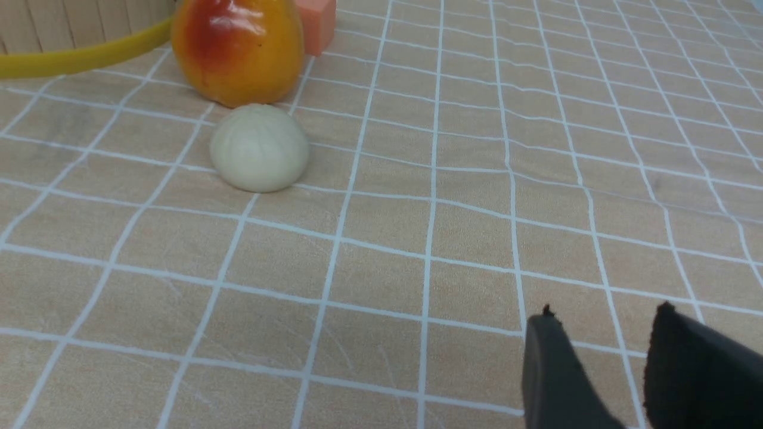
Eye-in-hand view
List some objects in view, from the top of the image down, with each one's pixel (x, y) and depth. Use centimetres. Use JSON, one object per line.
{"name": "wooden bowl yellow rim", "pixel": [78, 60], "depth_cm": 35.0}
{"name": "white round object", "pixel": [255, 148], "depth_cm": 27.8}

